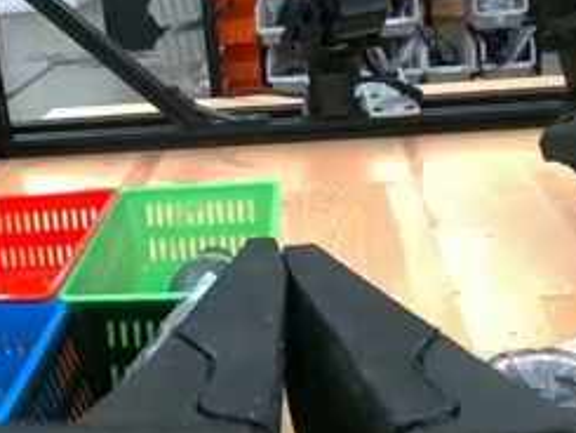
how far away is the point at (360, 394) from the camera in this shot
Looks like 68 mm.

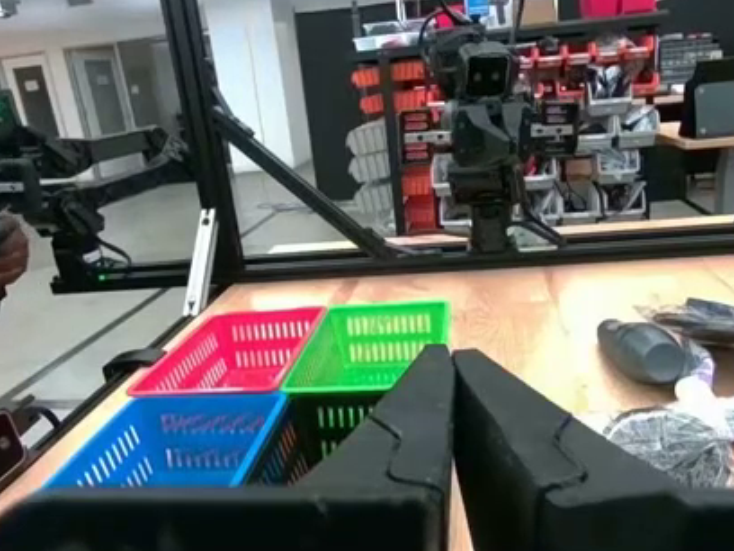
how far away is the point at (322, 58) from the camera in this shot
Looks like 3702 mm.

